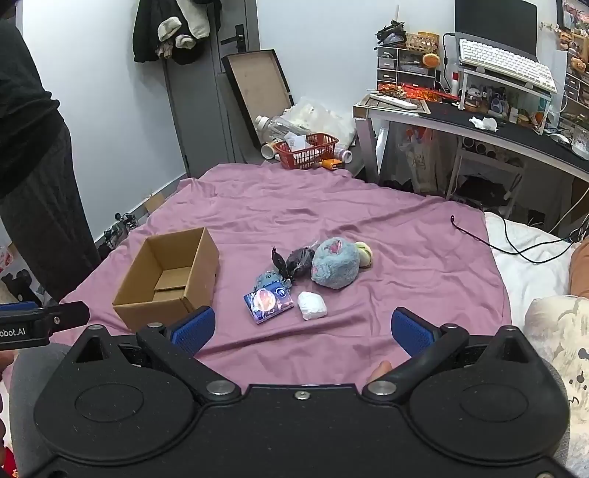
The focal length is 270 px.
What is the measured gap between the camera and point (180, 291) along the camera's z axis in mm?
524

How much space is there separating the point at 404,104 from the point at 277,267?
56.6 cm

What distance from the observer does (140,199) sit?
159.3 cm

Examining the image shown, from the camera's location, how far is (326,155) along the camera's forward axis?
934 millimetres

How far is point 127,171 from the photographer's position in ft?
4.742

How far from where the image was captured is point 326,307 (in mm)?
468

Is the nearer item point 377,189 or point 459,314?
point 459,314

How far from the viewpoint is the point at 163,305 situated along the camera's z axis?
1.244 ft

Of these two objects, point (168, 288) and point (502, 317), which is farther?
point (168, 288)

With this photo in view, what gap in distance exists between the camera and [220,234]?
65.9 cm

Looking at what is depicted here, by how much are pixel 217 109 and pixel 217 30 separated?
0.498 m

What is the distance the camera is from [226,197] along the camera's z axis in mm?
783

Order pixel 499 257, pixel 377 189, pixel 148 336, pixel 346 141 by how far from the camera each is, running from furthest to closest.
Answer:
1. pixel 346 141
2. pixel 377 189
3. pixel 499 257
4. pixel 148 336

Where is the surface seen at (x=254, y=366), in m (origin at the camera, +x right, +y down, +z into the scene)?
(-0.073, 0.189, 0.390)

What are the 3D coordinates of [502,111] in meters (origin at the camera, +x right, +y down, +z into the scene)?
(0.713, -0.469, 0.705)

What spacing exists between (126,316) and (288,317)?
28.5 cm

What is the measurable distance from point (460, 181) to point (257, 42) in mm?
1147

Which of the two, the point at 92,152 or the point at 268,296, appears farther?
the point at 92,152

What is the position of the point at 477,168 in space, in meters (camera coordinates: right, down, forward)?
(0.772, -0.327, 1.004)

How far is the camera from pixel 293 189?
0.788m

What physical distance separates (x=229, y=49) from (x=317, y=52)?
1.667ft

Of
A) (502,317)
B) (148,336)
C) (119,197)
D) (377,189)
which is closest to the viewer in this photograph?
(148,336)

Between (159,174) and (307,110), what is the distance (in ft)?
3.781
